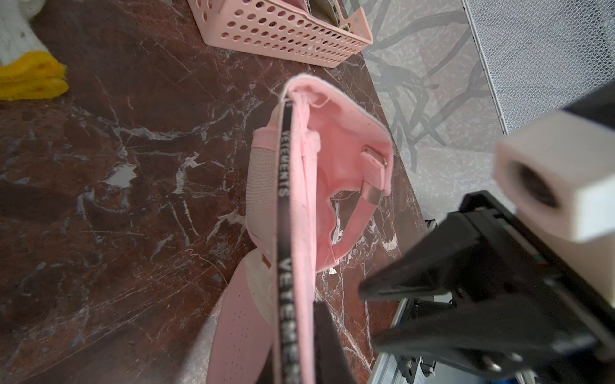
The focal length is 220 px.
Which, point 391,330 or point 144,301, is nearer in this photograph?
point 391,330

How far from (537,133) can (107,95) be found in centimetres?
26.2

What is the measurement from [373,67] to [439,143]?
272 millimetres

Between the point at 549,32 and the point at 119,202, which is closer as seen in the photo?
the point at 119,202

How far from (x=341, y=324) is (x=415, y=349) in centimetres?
18.7

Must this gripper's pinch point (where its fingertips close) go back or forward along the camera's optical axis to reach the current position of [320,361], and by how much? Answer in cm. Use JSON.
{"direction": "back", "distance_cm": 3.5}

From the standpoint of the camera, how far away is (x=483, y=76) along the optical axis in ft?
1.59

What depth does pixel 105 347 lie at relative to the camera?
138 mm

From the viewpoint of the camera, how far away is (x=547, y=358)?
0.10 meters

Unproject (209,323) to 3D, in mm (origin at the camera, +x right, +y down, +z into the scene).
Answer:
(-81, 104, 182)

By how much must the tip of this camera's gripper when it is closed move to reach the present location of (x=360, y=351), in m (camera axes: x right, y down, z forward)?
(0.074, 0.158, 0.203)

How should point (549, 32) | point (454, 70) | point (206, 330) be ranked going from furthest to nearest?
point (454, 70)
point (549, 32)
point (206, 330)

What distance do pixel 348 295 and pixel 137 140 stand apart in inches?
11.73

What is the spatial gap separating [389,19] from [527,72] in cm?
32.3

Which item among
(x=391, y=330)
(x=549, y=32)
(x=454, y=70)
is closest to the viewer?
(x=391, y=330)

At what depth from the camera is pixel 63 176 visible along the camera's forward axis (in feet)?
0.47

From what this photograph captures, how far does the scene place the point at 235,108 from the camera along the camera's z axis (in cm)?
24.8

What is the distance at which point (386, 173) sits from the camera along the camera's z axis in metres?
0.15

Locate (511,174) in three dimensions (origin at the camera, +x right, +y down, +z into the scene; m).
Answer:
(0.093, -0.007, 0.097)

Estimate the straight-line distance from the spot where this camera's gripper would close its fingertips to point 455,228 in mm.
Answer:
104

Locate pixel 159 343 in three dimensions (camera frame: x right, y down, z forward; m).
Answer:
(-0.107, 0.104, 0.156)

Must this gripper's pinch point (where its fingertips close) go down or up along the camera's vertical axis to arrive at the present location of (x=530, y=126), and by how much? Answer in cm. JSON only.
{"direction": "up", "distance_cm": 7.3}

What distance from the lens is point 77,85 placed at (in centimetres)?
15.8

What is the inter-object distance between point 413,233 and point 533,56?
1.323 ft

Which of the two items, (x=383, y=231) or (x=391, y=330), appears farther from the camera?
(x=383, y=231)

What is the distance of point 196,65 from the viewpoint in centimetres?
22.7

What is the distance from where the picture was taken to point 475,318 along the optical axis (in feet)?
0.34
